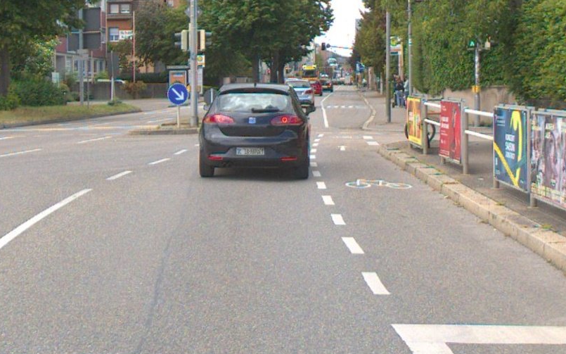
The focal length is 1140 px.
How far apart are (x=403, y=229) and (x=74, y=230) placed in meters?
3.38

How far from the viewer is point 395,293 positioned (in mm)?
8511

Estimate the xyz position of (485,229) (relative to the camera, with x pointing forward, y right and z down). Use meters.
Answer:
(12.15, 2.13, 0.53)

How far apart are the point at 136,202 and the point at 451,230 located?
422cm

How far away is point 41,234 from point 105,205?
2.52 meters

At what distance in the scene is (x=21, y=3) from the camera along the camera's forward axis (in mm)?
45577

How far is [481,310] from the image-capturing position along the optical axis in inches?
310

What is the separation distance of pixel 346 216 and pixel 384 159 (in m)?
9.06

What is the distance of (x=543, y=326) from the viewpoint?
7.43 meters

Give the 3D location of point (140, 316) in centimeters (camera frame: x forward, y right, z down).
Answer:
(750, -93, 86)

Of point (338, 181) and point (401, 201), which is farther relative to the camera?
point (338, 181)

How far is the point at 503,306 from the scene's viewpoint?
26.3 feet

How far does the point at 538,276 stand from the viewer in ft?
30.5

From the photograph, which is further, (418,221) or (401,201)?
(401,201)

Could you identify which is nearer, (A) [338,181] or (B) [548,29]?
(A) [338,181]

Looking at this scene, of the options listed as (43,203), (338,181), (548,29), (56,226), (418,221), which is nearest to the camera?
(56,226)

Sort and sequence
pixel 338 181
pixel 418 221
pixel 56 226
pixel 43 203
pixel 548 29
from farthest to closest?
pixel 548 29 > pixel 338 181 > pixel 43 203 > pixel 418 221 > pixel 56 226

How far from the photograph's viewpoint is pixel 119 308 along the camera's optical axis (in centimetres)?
764

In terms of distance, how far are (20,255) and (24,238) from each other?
36.7 inches

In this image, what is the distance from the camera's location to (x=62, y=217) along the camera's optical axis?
1243 centimetres

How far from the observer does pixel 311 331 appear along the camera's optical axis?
7123 mm

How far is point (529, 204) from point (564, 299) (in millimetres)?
4963

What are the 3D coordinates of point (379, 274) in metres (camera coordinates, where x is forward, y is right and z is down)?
(9.20, 0.77, 0.73)
